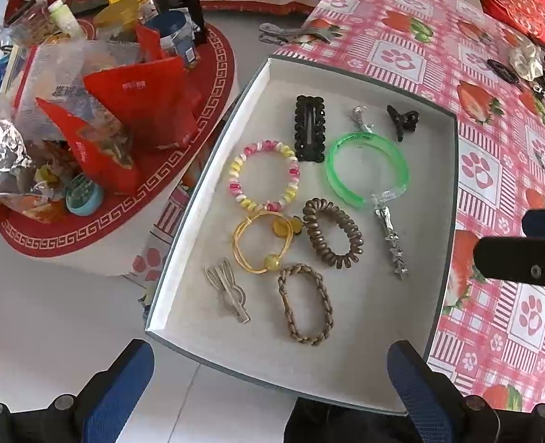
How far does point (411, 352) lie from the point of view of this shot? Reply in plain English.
From where the picture was taken, point (411, 352) is about 3.5 inches away.
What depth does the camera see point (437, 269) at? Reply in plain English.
In this image, the depth of point (437, 269) is roughly 8.1 inches.
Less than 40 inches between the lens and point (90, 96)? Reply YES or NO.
YES
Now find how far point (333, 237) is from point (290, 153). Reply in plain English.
The distance from point (290, 153) to point (333, 237) is 3.3 inches.
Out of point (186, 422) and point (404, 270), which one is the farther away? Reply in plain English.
Of point (186, 422) and point (404, 270), the one with the larger depth is point (186, 422).
